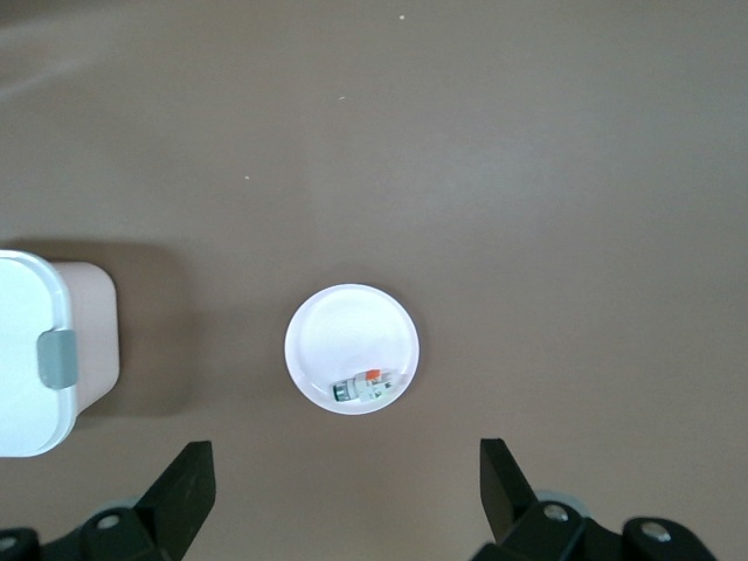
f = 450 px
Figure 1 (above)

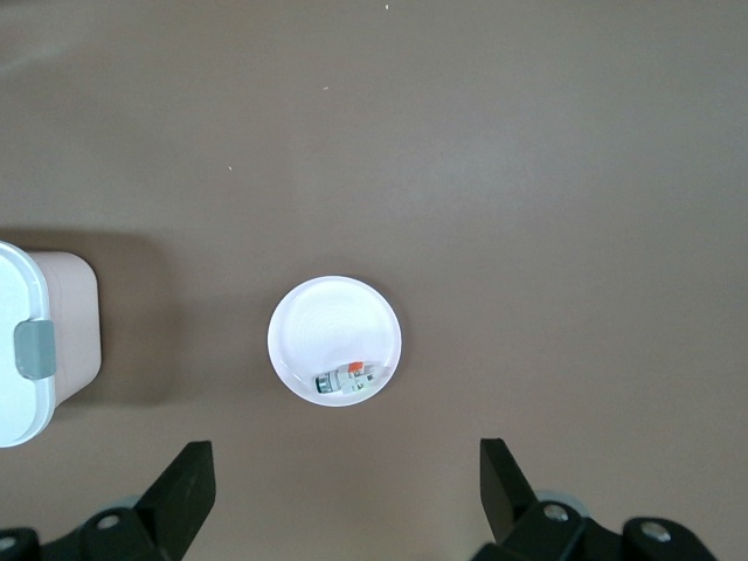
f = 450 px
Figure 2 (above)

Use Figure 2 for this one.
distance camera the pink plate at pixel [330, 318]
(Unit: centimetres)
63.0

